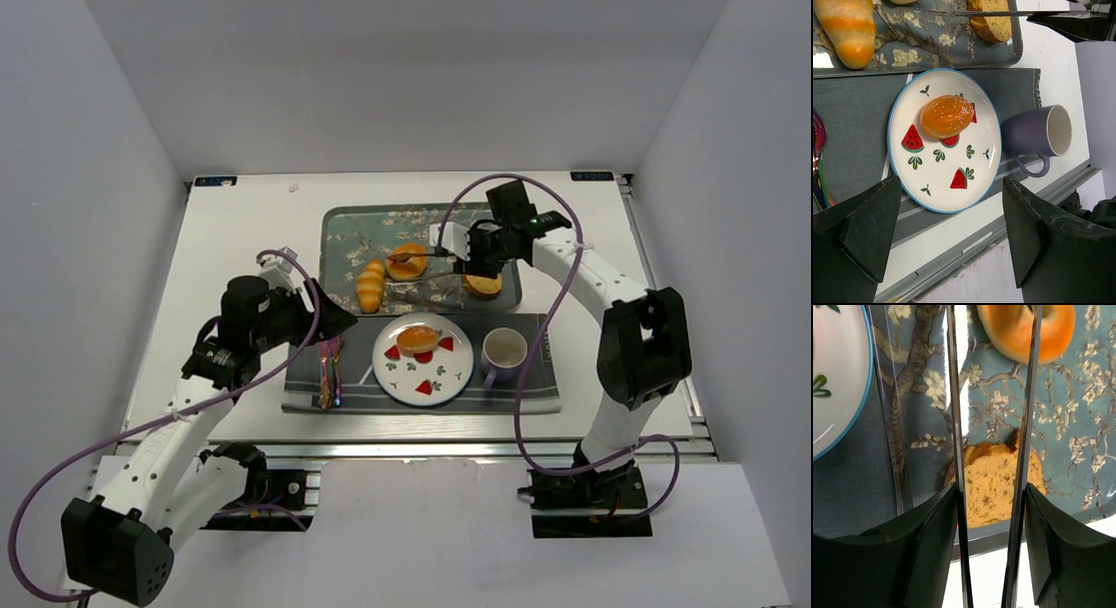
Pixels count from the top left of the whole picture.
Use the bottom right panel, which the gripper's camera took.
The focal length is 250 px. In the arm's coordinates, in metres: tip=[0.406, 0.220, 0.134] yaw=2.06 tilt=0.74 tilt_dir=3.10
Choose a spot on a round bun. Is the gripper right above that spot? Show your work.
Round bun: at (1024, 333)
Going straight down, the gripper lands at: (948, 449)
Gap right in the image: about 0.058 m
Gap up in the image: about 0.103 m
Image right, in the arm's axes = (cos(yaw), sin(yaw)) = (cos(2.06), sin(2.06)) = (-0.470, 0.883)
Image up, in the arm's axes = (-sin(yaw), cos(yaw)) = (-0.883, -0.470)
Move = gap right * image right + gap up * image up = 0.058 * (-0.470, 0.883) + 0.103 * (-0.883, -0.470) = (-0.118, 0.003) m
Goal = tip + move = (0.406, 0.220) + (-0.118, 0.003) = (0.288, 0.223) m
Distance to move = sqrt((-0.118)^2 + 0.003^2) = 0.118 m
Lined up (within 0.02 m)? 0.118 >= 0.02, so no
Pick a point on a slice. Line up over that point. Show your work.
Slice: at (989, 488)
Going straight down, the gripper lands at: (948, 449)
Gap right in the image: about 0.034 m
Gap up in the image: about -0.040 m
Image right, in the arm's axes = (cos(yaw), sin(yaw)) = (cos(2.06), sin(2.06)) = (-0.470, 0.883)
Image up, in the arm's axes = (-sin(yaw), cos(yaw)) = (-0.883, -0.470)
Move = gap right * image right + gap up * image up = 0.034 * (-0.470, 0.883) + (-0.040) * (-0.883, -0.470) = (0.019, 0.049) m
Goal = tip + move = (0.406, 0.220) + (0.019, 0.049) = (0.425, 0.269) m
Distance to move = sqrt(0.019^2 + 0.049^2) = 0.053 m
Lined up before the move (within 0.02 m)? 0.053 >= 0.02, so no
